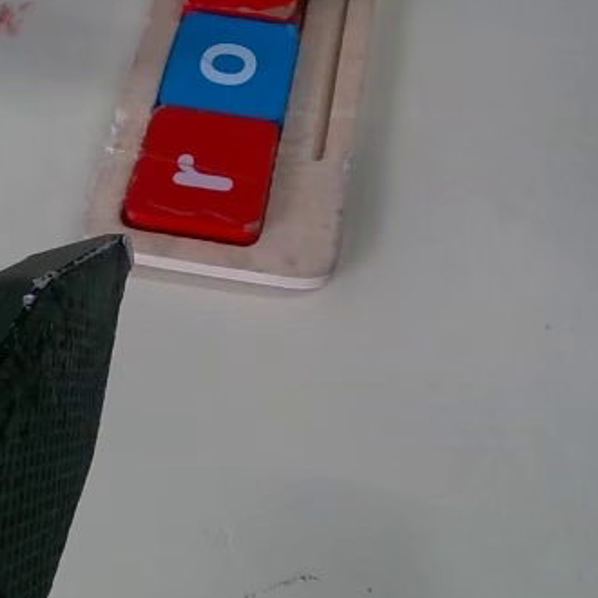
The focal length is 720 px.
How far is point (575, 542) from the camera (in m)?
0.14
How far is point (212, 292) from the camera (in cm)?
16.1
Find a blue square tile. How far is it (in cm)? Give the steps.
Pixel: (231, 64)
Edge pixels: (171, 54), (293, 74)
Apparent size = sqrt((293 - 171)**2 + (74 - 54)**2) = 124 px
Physical size ~ 3.1 cm
Distance = focal length * physical size / apparent size = 720 * 3.1 / 124 = 18.0 cm
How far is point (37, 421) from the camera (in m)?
0.07
